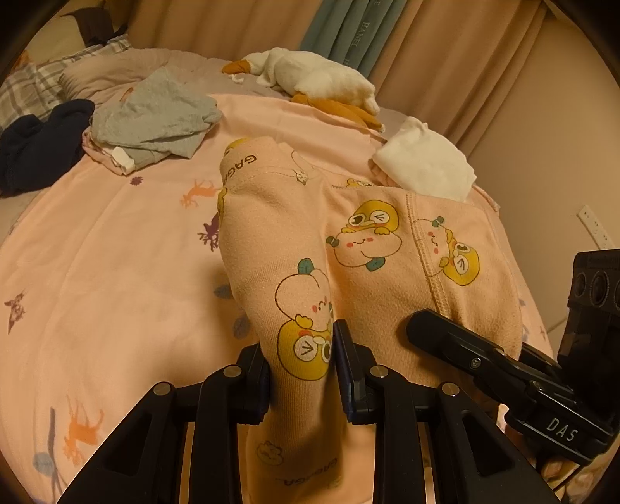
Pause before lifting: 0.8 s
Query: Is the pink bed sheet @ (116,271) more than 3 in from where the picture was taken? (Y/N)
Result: Y
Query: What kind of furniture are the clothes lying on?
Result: A bed
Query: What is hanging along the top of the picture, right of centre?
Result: Curtains
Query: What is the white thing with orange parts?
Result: It looks like a plush toy shaped like a goose or duck.
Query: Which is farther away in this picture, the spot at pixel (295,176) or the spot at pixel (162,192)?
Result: The spot at pixel (162,192).
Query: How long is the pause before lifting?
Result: The pause before lifting is 0.8 s.
